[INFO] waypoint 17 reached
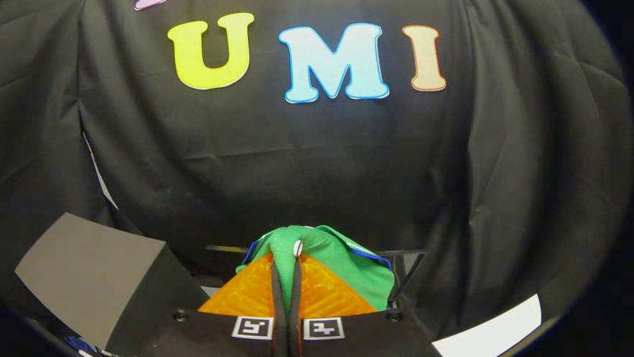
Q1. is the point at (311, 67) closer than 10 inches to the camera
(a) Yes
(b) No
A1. (b) No

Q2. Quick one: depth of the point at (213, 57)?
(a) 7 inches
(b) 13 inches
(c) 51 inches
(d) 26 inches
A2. (d) 26 inches

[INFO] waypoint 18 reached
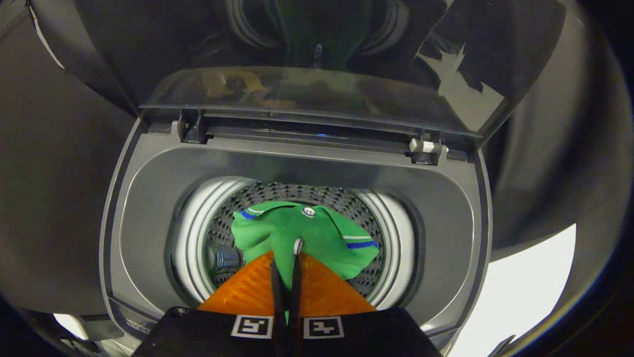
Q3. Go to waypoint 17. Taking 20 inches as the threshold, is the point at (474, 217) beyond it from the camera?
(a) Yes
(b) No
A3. (a) Yes

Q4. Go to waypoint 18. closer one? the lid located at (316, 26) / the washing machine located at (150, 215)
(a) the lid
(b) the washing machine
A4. (a) the lid

